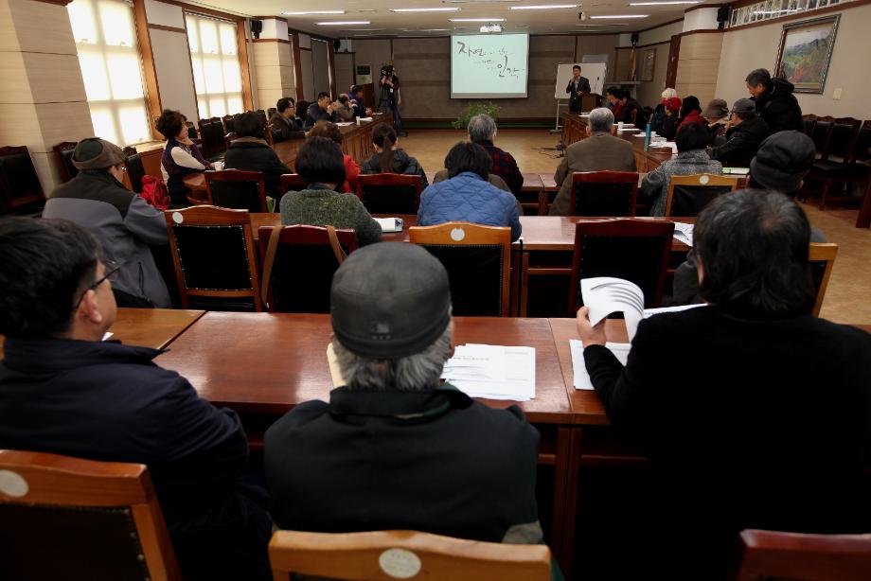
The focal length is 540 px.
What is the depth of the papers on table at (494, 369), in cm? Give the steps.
Opposite edges: (443, 369), (535, 374)
Real size ≈ 24.1 cm
Apparent size = sqrt((535 - 443)^2 + (374 - 369)^2) = 92 px
Distance = focal length * real size / apparent size = 540 * 24.1 / 92 = 141.5 cm
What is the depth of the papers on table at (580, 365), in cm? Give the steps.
Opposite edges: (569, 348), (630, 348)
Real size ≈ 16.6 cm
Apparent size = 630 - 569 = 61 px
Distance = focal length * real size / apparent size = 540 * 16.6 / 61 = 147.0 cm
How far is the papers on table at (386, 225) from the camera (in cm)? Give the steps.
Opposite edges: (375, 221), (402, 219)
Real size ≈ 14.1 cm
Apparent size = sqrt((402 - 375)^2 + (221 - 219)^2) = 27 px
Distance = focal length * real size / apparent size = 540 * 14.1 / 27 = 282.0 cm
